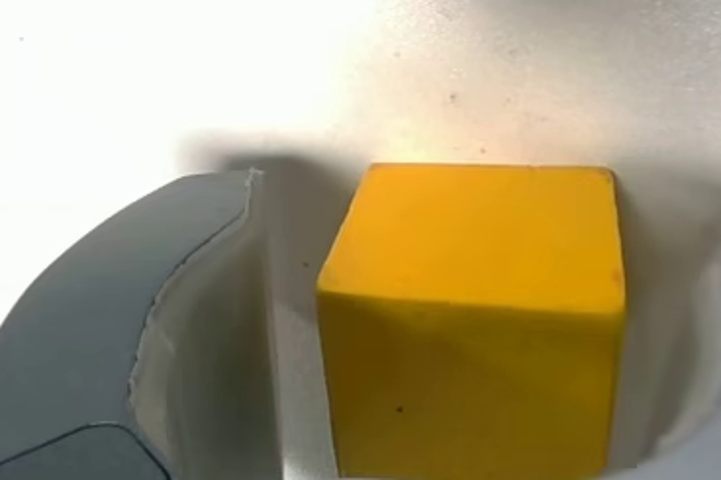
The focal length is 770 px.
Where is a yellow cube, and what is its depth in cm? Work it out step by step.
Pixel: (477, 347)
Edges: (321, 324), (624, 331)
Span in pixels = sqrt((624 - 321)^2 + (331 - 324)^2) = 303 px
Real span: about 4.0 cm
Distance from the camera = focal length * real span / span in pixels = 770 * 4.0 / 303 = 10.2 cm
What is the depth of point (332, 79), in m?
0.132
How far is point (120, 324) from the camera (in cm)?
8.7
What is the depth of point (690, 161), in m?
0.119
